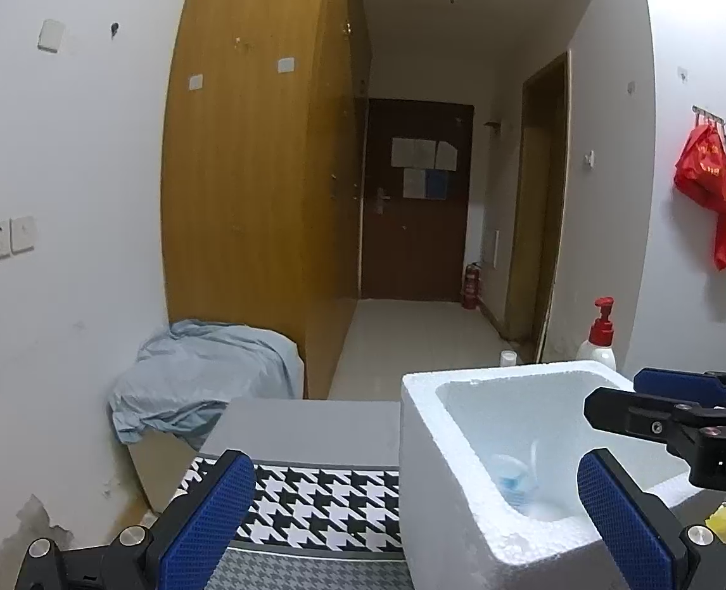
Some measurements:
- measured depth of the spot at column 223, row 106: 1.26 m.
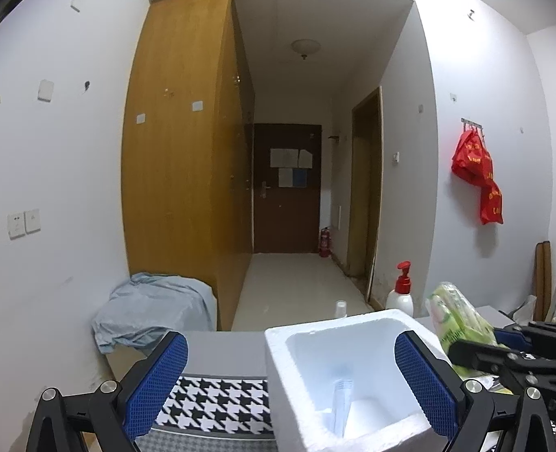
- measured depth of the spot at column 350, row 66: 2.45 m.
